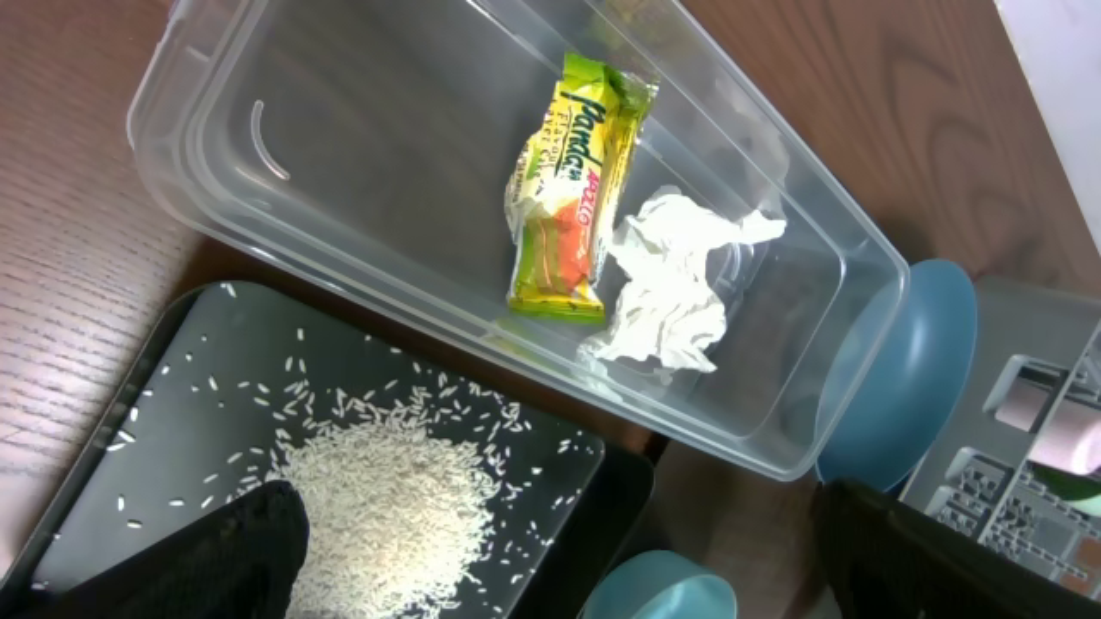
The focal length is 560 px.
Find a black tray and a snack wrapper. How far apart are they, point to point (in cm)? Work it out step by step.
Black tray: pixel (224, 336), depth ≈ 23.7 cm
Snack wrapper: pixel (568, 181), depth ≈ 25.0 cm
Difference in the image plane ≈ 16.2 cm
Depth difference = 25.0 - 23.7 = 1.3 cm
Total distance = √(difference in the image plane² + depth difference²) = √(16.2² + 1.3²) = 16.3 cm
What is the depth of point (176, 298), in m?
0.228
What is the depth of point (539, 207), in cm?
25.7
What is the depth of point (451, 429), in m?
0.305
